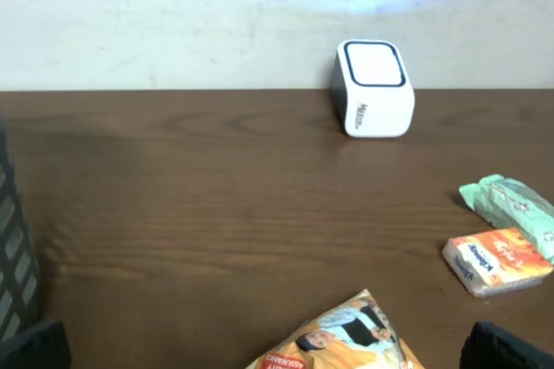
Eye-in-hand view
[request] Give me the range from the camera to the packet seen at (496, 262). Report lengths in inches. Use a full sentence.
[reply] The image puts the packet seen at (496, 262) at a depth of 13.8 in.
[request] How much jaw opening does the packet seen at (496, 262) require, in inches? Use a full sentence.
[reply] The breadth of the packet seen at (496, 262) is about 3.0 in.
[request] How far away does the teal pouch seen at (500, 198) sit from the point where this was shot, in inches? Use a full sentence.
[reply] The teal pouch seen at (500, 198) sits 16.2 in from the camera.
